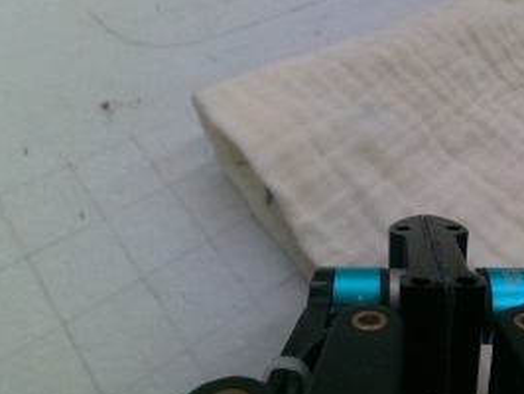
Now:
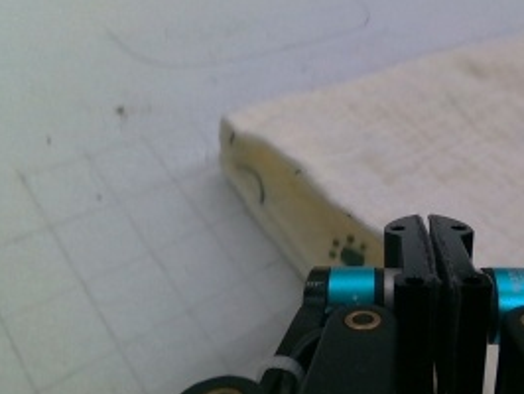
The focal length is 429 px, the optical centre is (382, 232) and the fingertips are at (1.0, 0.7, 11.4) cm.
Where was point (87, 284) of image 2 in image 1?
[69, 325]
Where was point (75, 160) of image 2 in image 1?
[55, 171]
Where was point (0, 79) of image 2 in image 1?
out of view
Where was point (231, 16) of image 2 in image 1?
out of view
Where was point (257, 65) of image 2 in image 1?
[261, 35]
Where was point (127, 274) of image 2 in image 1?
[114, 308]
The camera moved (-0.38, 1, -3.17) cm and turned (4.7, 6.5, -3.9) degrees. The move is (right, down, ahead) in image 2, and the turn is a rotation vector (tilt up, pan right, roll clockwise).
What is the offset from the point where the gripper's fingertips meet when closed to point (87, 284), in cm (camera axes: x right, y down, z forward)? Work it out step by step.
Match in image 1: (69, 325)
Lens distortion: small
With the camera's turn undone = (69, 325) rotated by (-4.7, -6.5, 3.9) degrees = (-28, 348)
Parallax in x = -28 - 87 = -115 px
Pixels from centre = -28 - 382 = -410 px
Depth = (focal length · move right - pixels from centre · move ahead) / parallax = (429 · (-0.38) - (-410) · (-3.17)) / (-115) = (-163.02 - 1299.7) / (-115) = -1462.72 / (-115) = 12.7 cm
Right of the camera = (x - centre x) · depth / focal length = (87 - 382) · 12.7 / 429 = -8.7 cm
Down from the camera = (y - centre y) · depth / focal length = (284 - 232) · 12.7 / 429 = 1.5 cm
From the fingertips = (right, down, depth) - fingertips = (-8.7, 1.5, 12.7) - (1.0, 0.7, 11.4) = (-9.7, 0.8, 1.3) cm
Between the fingers? no
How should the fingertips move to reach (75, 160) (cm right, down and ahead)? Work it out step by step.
Match in image 1: (55, 171)
Lens distortion: small
With the camera's turn undone = (55, 171) rotated by (-4.7, -6.5, 3.9) degrees = (-21, 177)
Parallax in x = -21 - 75 = -96 px
Pixels from centre = -21 - 382 = -403 px
Depth = (focal length · move right - pixels from centre · move ahead) / parallax = (429 · (-0.38) - (-403) · (-3.17)) / (-96) = (-163.02 - 1277.51) / (-96) = -1440.53 / (-96) = 15.0 cm
Right of the camera = (x - centre x) · depth / focal length = (75 - 382) · 15.0 / 429 = -10.7 cm
Down from the camera = (y - centre y) · depth / focal length = (160 - 232) · 15.0 / 429 = -2.5 cm
From the fingertips = (right, down, depth) - fingertips = (-10.7, -2.5, 15.0) - (1.0, 0.7, 11.4) = (-11.7, -3.2, 3.6) cm
Between the fingers? no
